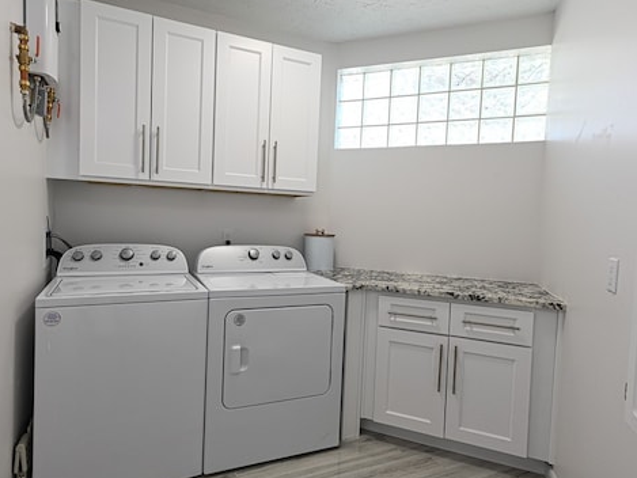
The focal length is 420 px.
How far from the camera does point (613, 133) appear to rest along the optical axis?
5.18 ft

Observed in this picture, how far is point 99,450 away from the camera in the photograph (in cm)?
179

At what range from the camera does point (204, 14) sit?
2.73m

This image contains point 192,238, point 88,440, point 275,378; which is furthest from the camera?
point 192,238

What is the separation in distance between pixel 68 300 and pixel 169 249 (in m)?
0.80

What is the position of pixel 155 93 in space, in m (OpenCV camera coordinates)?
(-0.90, -0.81, 2.26)

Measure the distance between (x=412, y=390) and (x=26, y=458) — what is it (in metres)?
1.89

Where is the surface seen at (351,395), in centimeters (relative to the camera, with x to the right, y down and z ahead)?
(18, 91, 248)

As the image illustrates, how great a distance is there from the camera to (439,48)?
2945 mm

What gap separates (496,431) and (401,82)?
234 centimetres

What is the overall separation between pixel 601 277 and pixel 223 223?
2.13 m

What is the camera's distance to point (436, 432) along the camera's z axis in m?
2.39

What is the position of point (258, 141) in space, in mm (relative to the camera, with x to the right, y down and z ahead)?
(-381, -612, 2617)

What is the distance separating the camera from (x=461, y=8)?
2.64m

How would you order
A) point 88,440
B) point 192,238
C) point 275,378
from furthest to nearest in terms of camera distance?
point 192,238, point 275,378, point 88,440

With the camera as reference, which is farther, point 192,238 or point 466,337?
point 192,238

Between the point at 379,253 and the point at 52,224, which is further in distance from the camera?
the point at 379,253

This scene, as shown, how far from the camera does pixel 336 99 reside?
10.5 feet

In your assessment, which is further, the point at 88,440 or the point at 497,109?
the point at 497,109

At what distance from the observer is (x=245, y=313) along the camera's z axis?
210 centimetres

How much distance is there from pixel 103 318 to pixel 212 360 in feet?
1.79

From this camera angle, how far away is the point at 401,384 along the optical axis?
96.9 inches

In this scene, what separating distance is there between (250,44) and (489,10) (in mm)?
1493
